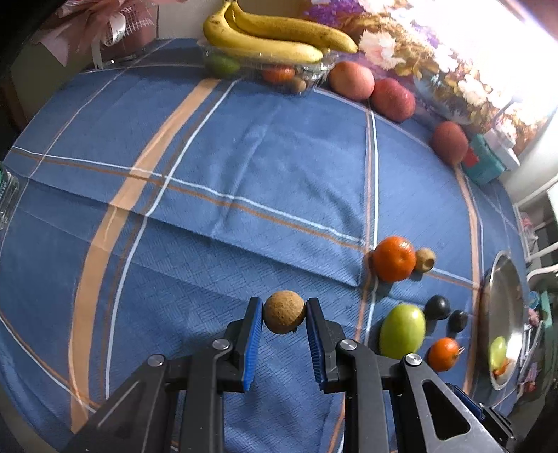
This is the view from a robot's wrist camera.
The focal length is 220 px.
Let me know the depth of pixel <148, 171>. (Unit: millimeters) 167 millimeters.
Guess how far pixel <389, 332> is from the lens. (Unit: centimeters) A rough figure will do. 14 centimeters.
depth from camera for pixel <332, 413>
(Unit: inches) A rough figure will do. 5 inches.
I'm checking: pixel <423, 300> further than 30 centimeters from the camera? No.
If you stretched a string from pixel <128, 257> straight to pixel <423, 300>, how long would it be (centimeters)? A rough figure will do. 27 centimeters.
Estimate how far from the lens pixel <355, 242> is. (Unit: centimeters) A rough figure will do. 18 centimeters.
